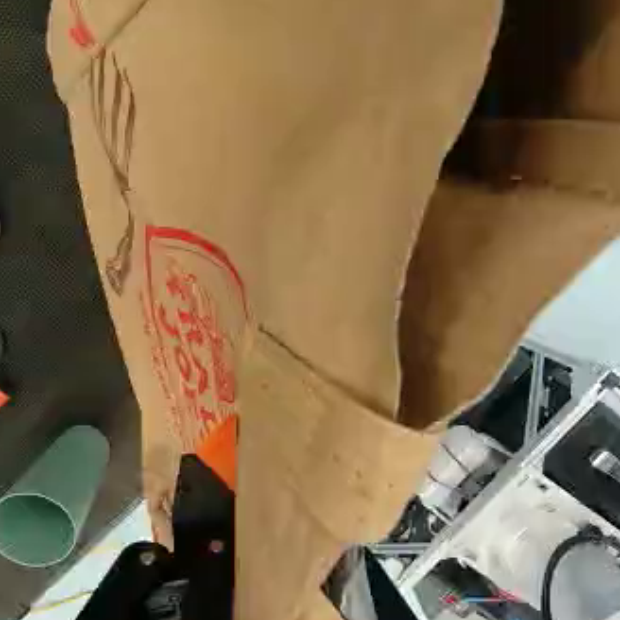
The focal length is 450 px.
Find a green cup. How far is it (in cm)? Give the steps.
Location: (34, 524)
Opposite edges: (6, 556), (108, 448)
Span in pixels = √((108 − 6)² + (556 − 448)²) = 149 px
Actual span ≈ 16.1 cm
Depth = focal length × actual span / span in pixels = 450 × 16.1 / 149 = 48.6 cm
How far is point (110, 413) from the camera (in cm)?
58.9
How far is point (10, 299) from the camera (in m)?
0.547
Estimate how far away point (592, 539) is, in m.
0.658
